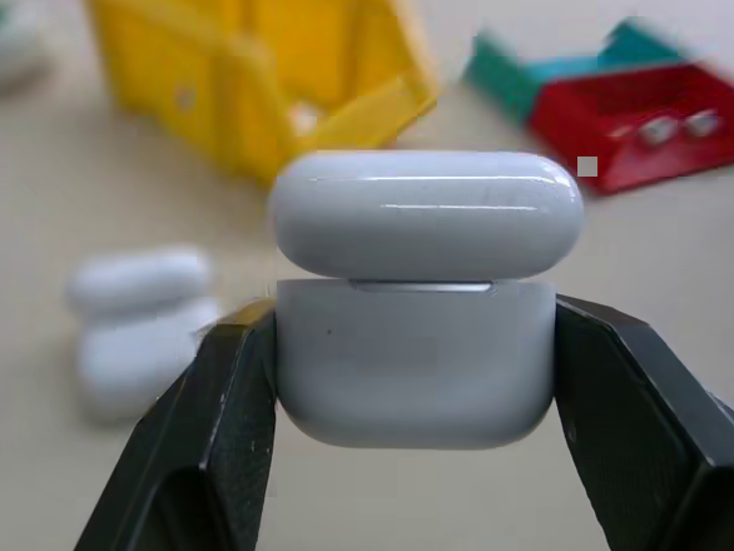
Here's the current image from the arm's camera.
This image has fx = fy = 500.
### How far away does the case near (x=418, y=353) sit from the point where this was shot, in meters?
I'd estimate 0.085 m.

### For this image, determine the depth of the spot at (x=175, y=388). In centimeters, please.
The spot at (x=175, y=388) sits about 6.6 cm away.

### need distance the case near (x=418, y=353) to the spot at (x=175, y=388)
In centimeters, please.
4.0 cm or so.

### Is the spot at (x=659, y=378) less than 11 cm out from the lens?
yes

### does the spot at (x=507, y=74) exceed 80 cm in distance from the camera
no

